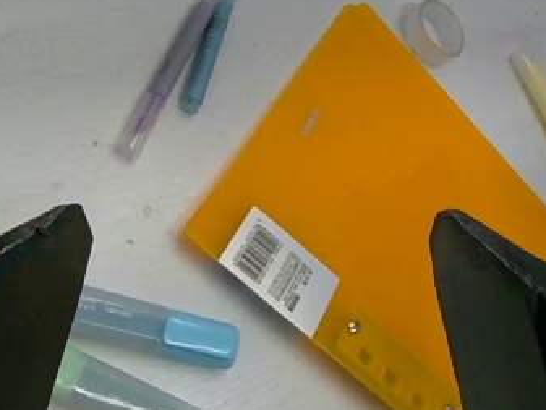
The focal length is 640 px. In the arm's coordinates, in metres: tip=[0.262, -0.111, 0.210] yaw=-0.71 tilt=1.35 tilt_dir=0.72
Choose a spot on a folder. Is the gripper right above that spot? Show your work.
Folder: at (318, 216)
Spot straight below the gripper: (44, 325)
Offset right in the image: about 0.156 m
Offset up in the image: about 0.081 m
Image right, in the arm's axes = (cos(yaw), sin(yaw)) = (cos(-0.71), sin(-0.71)) = (0.758, -0.652)
Image up, in the arm's axes = (-sin(yaw), cos(yaw)) = (0.652, 0.758)
Move = offset right * image right + offset up * image up = 0.156 * (0.758, -0.652) + 0.081 * (0.652, 0.758) = (0.171, -0.040) m
Goal = tip + move = (0.262, -0.111) + (0.171, -0.040) = (0.433, -0.151) m
Distance to move = sqrt(0.171^2 + (-0.040)^2) = 0.176 m
Lined up (within 0.02 m)? 0.176 >= 0.02, so no
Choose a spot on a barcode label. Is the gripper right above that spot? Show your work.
Barcode label: at (261, 256)
Spot straight below the gripper: (44, 325)
Offset right in the image: about 0.111 m
Offset up in the image: about 0.047 m
Image right, in the arm's axes = (cos(yaw), sin(yaw)) = (cos(-0.71), sin(-0.71)) = (0.758, -0.652)
Image up, in the arm's axes = (-sin(yaw), cos(yaw)) = (0.652, 0.758)
Move = offset right * image right + offset up * image up = 0.111 * (0.758, -0.652) + 0.047 * (0.652, 0.758) = (0.115, -0.037) m
Goal = tip + move = (0.262, -0.111) + (0.115, -0.037) = (0.377, -0.148) m
Distance to move = sqrt(0.115^2 + (-0.037)^2) = 0.121 m
Lined up (within 0.02 m)? 0.121 >= 0.02, so no
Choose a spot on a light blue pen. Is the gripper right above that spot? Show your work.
Light blue pen: at (200, 75)
Spot straight below the gripper: (44, 325)
Offset right in the image: about 0.064 m
Offset up in the image: about 0.150 m
Image right, in the arm's axes = (cos(yaw), sin(yaw)) = (cos(-0.71), sin(-0.71)) = (0.758, -0.652)
Image up, in the arm's axes = (-sin(yaw), cos(yaw)) = (0.652, 0.758)
Move = offset right * image right + offset up * image up = 0.064 * (0.758, -0.652) + 0.150 * (0.652, 0.758) = (0.146, 0.072) m
Goal = tip + move = (0.262, -0.111) + (0.146, 0.072) = (0.408, -0.039) m
Distance to move = sqrt(0.146^2 + 0.072^2) = 0.163 m
Lined up (within 0.02 m)? 0.163 >= 0.02, so no
